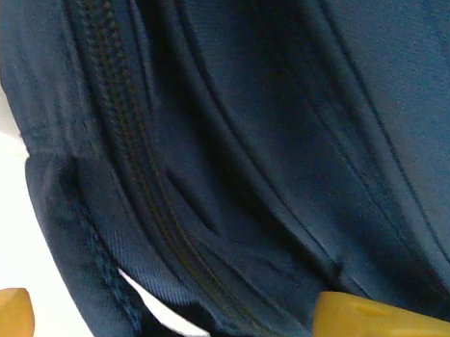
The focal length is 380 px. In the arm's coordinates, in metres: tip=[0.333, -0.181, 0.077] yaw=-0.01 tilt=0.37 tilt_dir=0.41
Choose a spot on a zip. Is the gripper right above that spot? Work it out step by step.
Zip: at (129, 150)
Where the gripper would land: (166, 297)
Error right in the image ≈ -0.010 m
Error up in the image ≈ 0.042 m
Image right, in the arm's axes = (cos(yaw), sin(yaw)) = (cos(-0.01), sin(-0.01)) = (1.000, -0.010)
Image up, in the arm's axes = (-sin(yaw), cos(yaw)) = (0.010, 1.000)
Move = error right × image right + error up × image up = -0.010 × (1.000, -0.010) + 0.042 × (0.010, 1.000) = (-0.010, 0.042) m
New position = tip + move = (0.333, -0.181) + (-0.010, 0.042) = (0.323, -0.139) m
Length of the move = √((-0.010)² + 0.042²) = 0.043 m
Lined up (within 0.02 m)? 0.043 ≥ 0.02, so no
